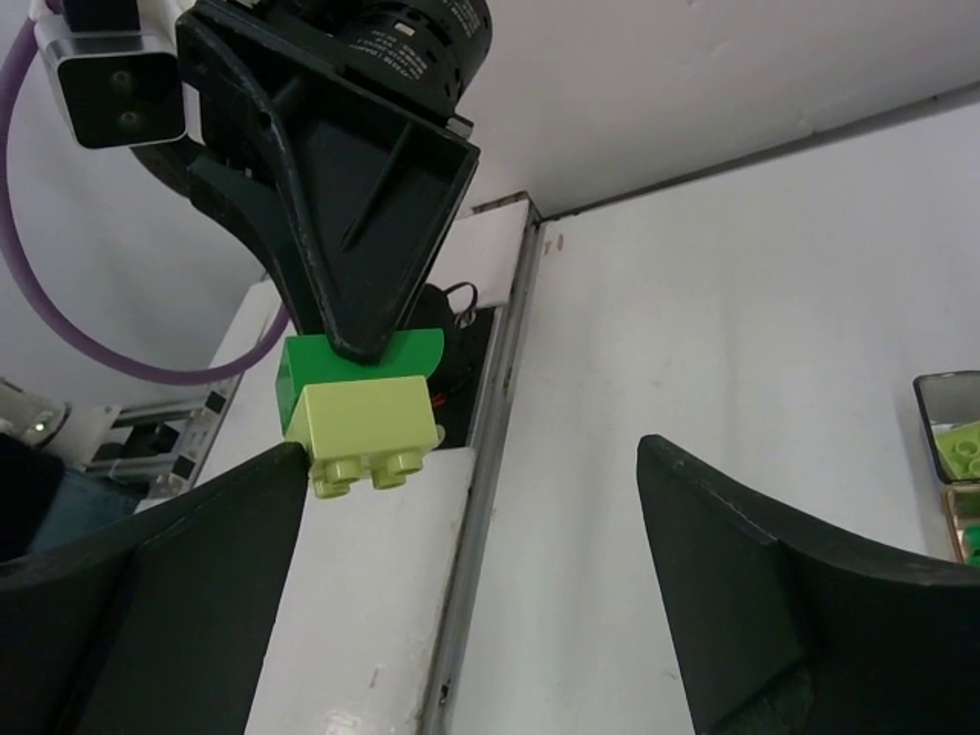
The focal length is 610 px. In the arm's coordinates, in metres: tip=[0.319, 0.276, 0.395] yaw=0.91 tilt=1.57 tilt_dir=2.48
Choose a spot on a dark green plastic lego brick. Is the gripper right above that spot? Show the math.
Dark green plastic lego brick: pixel (311, 363)
Where the gripper would land: (728, 717)
Gap right in the image ≈ -0.040 m
Gap up in the image ≈ 0.029 m
Image right, in the arm's axes = (cos(yaw), sin(yaw)) = (cos(0.91), sin(0.91)) = (0.614, 0.790)
Image up, in the arm's axes = (-sin(yaw), cos(yaw)) = (-0.790, 0.614)
Move = gap right · image right + gap up · image up = -0.040 · (0.614, 0.790) + 0.029 · (-0.790, 0.614) = (-0.047, -0.014) m
Target = tip + move = (0.319, 0.276) + (-0.047, -0.014) = (0.272, 0.262) m
Length of the move = √((-0.047)² + (-0.014)²) = 0.049 m
Lined up (within 0.02 m)? 0.049 ≥ 0.02, so no
